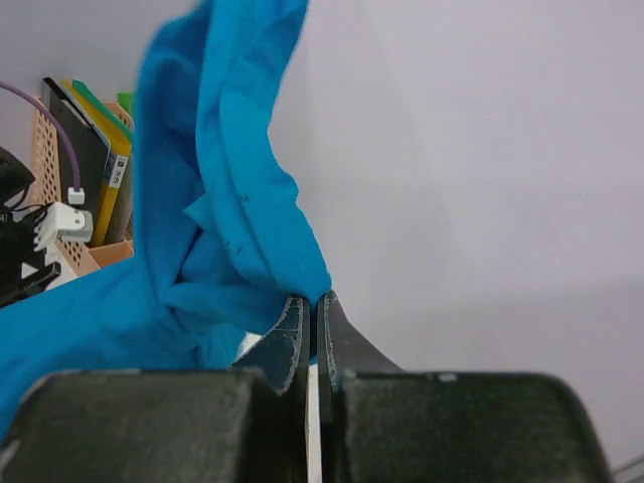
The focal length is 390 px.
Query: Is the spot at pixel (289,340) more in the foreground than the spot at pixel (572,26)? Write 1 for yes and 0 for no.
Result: 1
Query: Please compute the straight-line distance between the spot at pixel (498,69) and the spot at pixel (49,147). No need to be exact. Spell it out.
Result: Eighty-five centimetres.
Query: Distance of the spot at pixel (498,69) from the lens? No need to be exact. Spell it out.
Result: Sixty-two centimetres.
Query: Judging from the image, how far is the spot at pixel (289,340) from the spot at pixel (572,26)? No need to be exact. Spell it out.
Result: Sixty-nine centimetres.
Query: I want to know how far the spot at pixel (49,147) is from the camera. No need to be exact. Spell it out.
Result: Seventy-eight centimetres.
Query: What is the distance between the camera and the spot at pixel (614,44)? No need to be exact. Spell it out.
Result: Fifty-four centimetres.
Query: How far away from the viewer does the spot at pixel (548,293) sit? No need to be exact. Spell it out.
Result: Sixty-six centimetres.
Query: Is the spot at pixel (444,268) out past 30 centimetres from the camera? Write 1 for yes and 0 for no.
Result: 1
